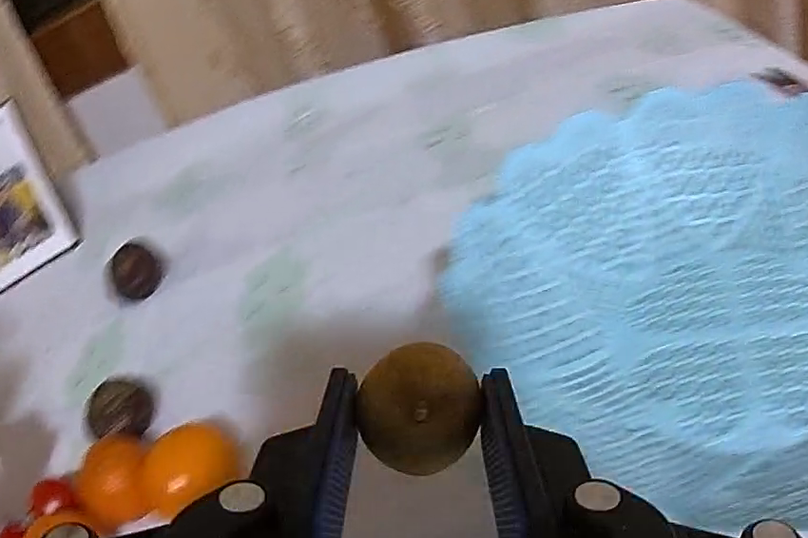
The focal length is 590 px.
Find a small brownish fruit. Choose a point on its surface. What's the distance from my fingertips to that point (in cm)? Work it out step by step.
Where the fingertips would meet: at (419, 403), depth ≈ 12.9 cm
Small brownish fruit: at (417, 401), depth ≈ 10.9 cm
Forward = object depth - fingertip depth = 10.9 - 12.9 = -2.0 cm
Right of the fingertips ≈ -0.1 cm
Down from the fingertips ≈ -0.6 cm
Straight-line distance = √(forward² + right² + down²) = √((-2.0)² + (-0.1)² + (-0.6)²) = 2.1 cm
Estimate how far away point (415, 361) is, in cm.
11.4
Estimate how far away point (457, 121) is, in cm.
40.4
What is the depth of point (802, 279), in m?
0.21
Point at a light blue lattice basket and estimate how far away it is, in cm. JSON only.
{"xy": [750, 294], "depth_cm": 21.2}
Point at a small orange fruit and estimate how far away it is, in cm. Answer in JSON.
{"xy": [195, 457], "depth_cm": 19.7}
